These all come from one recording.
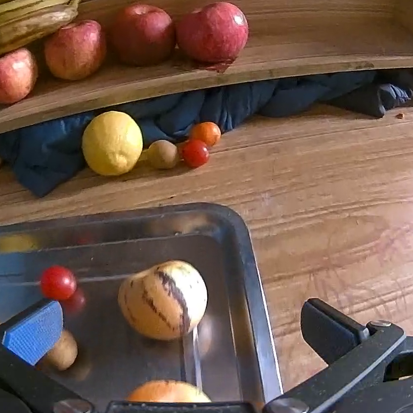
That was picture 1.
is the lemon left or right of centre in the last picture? left
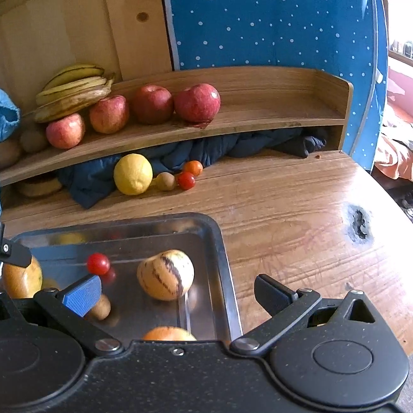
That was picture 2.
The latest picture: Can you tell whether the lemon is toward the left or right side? left
